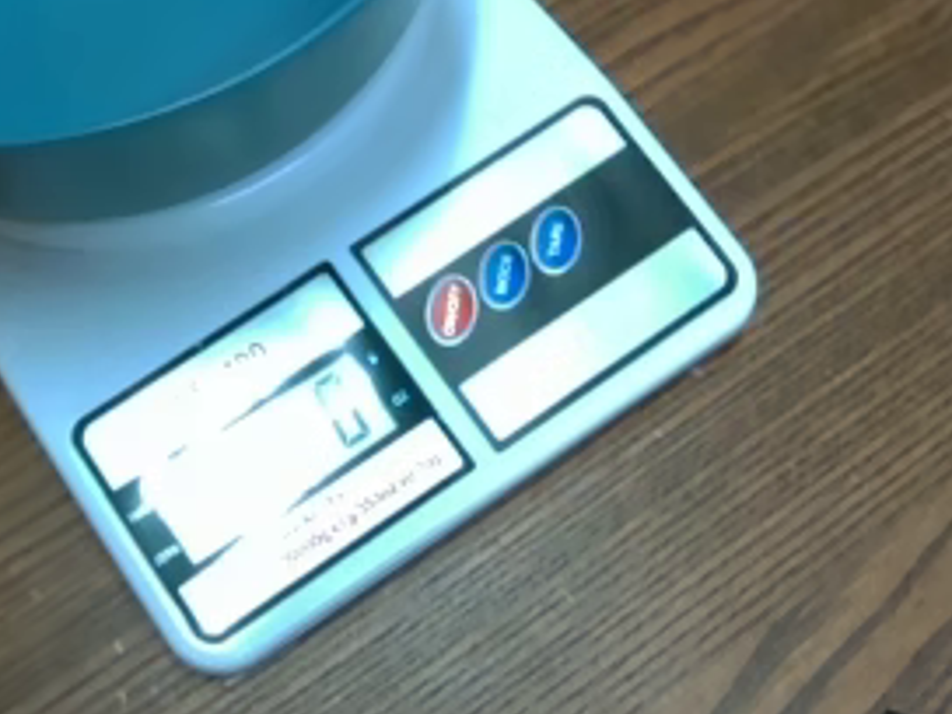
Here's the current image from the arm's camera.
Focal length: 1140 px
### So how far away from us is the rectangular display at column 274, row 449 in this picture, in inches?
9.6

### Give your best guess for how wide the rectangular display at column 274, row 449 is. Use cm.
6.7

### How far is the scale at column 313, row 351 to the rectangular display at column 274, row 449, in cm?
2.3

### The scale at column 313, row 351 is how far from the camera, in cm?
24.8

